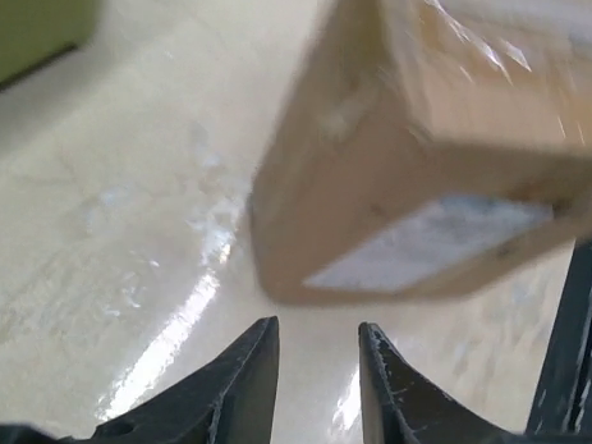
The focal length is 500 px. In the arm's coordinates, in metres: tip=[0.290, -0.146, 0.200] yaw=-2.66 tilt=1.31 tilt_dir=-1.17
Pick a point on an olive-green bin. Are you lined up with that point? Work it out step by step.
Olive-green bin: at (12, 1)
Where the gripper would land if it went straight down: (240, 415)
Gap right in the picture ~ -0.160 m
Gap up in the picture ~ 0.209 m
Picture right, in the arm's axes = (cos(yaw), sin(yaw)) = (cos(-2.66), sin(-2.66)) = (-0.886, -0.463)
Picture up, in the arm's axes = (-sin(yaw), cos(yaw)) = (0.463, -0.886)
Move = gap right * picture right + gap up * picture up = -0.160 * (-0.886, -0.463) + 0.209 * (0.463, -0.886) = (0.239, -0.111) m
New position = tip + move = (0.290, -0.146) + (0.239, -0.111) = (0.529, -0.257) m
Length of the move = sqrt(0.239**2 + (-0.111)**2) = 0.264 m
Lined up (within 0.02 m)? 0.264 >= 0.02, so no
